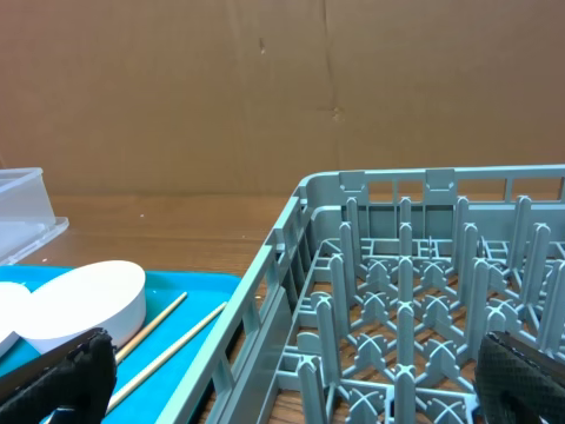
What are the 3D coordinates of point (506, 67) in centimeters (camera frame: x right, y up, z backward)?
(29.3, 18.8, -48.5)

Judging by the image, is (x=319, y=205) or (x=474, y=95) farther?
(x=474, y=95)

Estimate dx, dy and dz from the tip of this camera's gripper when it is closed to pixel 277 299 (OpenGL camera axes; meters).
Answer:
(-0.007, -0.037, -0.219)

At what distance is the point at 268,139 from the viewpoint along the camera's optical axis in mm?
637

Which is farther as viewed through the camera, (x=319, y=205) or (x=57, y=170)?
(x=57, y=170)

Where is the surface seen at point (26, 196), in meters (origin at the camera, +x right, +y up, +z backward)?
(-0.404, 0.025, -0.612)

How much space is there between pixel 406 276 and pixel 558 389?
27.2 centimetres

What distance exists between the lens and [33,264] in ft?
1.866

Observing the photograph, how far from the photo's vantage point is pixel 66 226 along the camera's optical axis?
669 mm

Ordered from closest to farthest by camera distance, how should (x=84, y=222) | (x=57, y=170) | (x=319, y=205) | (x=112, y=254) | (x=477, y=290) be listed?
(x=477, y=290), (x=319, y=205), (x=112, y=254), (x=84, y=222), (x=57, y=170)

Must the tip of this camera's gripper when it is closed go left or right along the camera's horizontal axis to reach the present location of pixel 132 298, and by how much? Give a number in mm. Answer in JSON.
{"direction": "left", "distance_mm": 146}

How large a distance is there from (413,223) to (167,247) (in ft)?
1.108

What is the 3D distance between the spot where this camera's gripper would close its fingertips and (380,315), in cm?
26.3

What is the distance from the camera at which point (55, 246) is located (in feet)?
2.010

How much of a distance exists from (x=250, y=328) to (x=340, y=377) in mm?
78

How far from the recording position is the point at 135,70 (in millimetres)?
659

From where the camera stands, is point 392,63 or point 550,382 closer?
point 550,382

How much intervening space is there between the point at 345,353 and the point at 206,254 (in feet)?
0.840

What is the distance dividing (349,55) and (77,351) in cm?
54.0

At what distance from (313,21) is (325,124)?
0.146 meters

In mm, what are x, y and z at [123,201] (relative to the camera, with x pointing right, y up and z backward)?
(-310, 20, -753)

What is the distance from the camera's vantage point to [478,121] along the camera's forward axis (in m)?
0.523

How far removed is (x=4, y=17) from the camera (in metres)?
0.700

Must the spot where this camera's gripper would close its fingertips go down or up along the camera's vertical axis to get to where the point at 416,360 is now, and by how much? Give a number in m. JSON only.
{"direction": "down", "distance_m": 0.084}

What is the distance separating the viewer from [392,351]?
0.313m

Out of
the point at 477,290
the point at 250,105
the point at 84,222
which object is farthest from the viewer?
the point at 84,222

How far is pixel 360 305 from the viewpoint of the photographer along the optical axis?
14.46 inches
